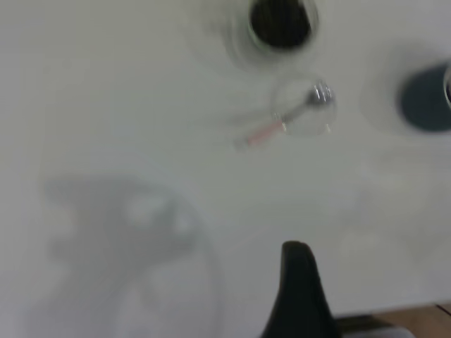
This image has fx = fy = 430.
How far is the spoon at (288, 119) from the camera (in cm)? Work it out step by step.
Physical size ~ 12.6 cm
Edge pixels: (256, 144), (330, 89)
Apparent size = sqrt((330 - 256)**2 + (144 - 89)**2) = 92 px
Depth = focal length * physical size / apparent size = 430 * 12.6 / 92 = 58.9 cm
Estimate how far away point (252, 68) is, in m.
0.562
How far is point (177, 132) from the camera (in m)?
0.539
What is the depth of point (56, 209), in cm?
50.6
